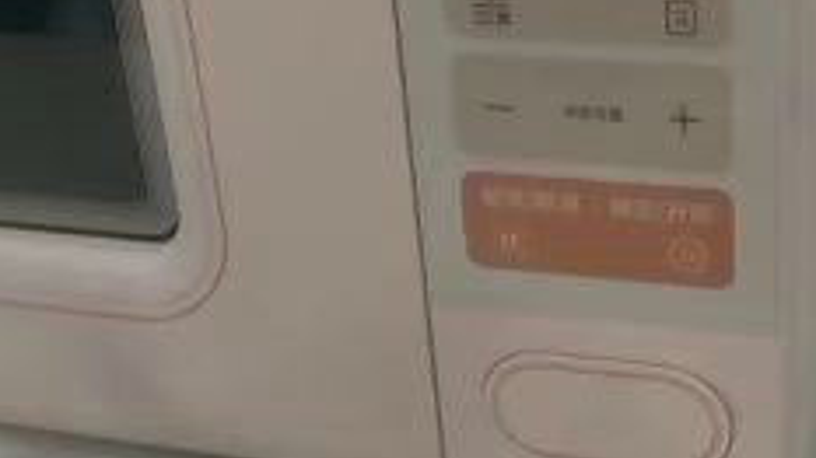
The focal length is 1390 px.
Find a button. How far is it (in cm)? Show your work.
Pixel: (593, 410)
Edges: (489, 398), (729, 428)
Span in pixels = sqrt((729 - 489)^2 + (428 - 398)^2) = 242 px
Physical span ≈ 5.5 cm
Depth = focal length * physical span / span in pixels = 1390 * 5.5 / 242 = 31.6 cm
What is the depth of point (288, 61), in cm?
29.6
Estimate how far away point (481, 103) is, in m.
0.286
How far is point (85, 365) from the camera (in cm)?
35.0
